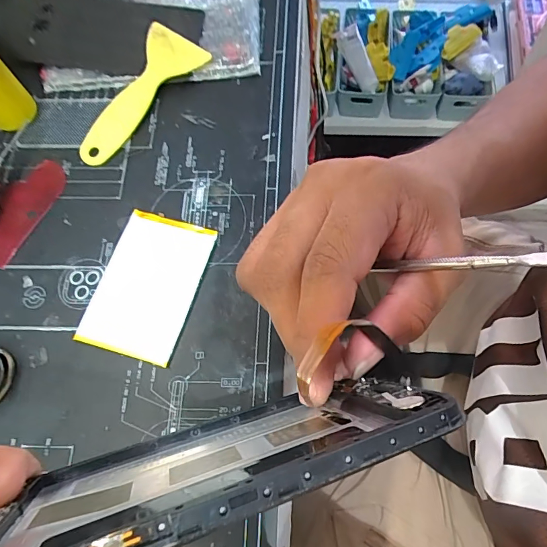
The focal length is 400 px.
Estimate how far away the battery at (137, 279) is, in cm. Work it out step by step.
Edges: (173, 219), (121, 355)
True size ≈ 9.8 cm
Apparent size = √((173 − 121)² + (355 − 219)²) = 146 px
Depth = focal length × true size ÷ apparent size = 400 × 9.8 ÷ 146 = 26.8 cm
